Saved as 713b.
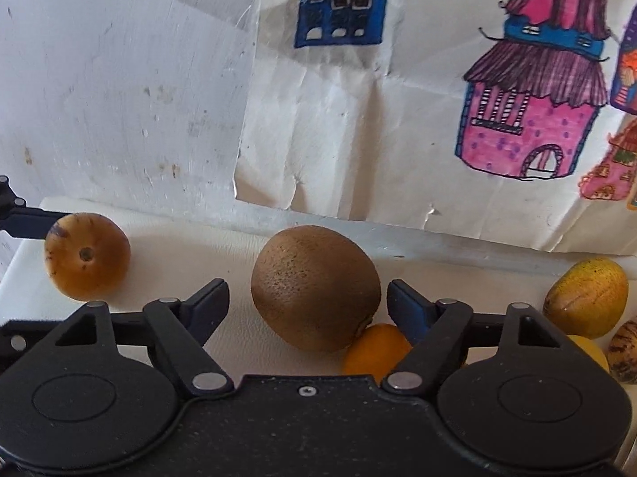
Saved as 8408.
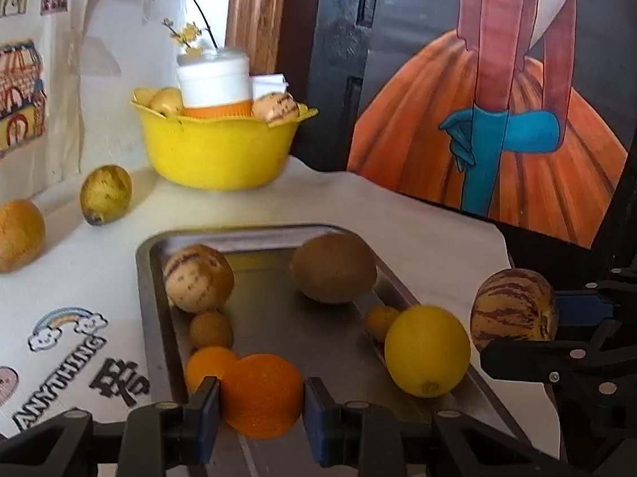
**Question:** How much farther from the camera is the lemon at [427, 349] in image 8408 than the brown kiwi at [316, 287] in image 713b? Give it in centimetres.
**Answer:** 11.2 centimeters

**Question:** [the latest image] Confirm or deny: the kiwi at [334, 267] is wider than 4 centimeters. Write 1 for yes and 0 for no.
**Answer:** 1

